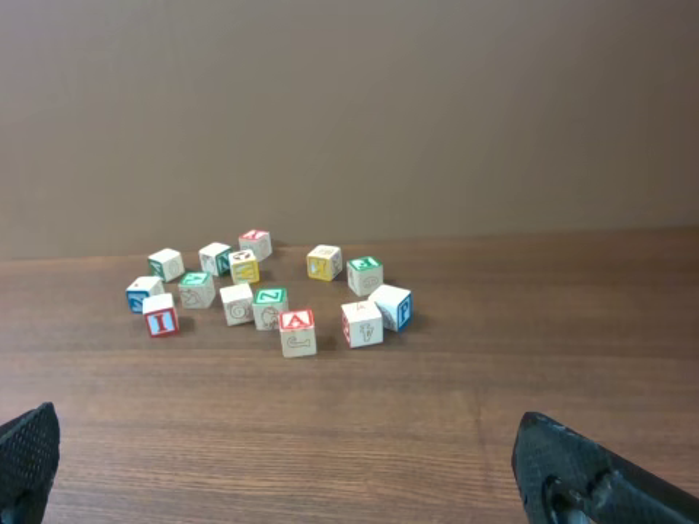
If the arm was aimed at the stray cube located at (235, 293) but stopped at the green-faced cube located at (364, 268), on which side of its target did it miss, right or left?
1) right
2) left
1

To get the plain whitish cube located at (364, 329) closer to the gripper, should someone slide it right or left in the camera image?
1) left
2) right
1

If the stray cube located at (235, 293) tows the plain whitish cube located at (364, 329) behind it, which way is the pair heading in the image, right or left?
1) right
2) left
2

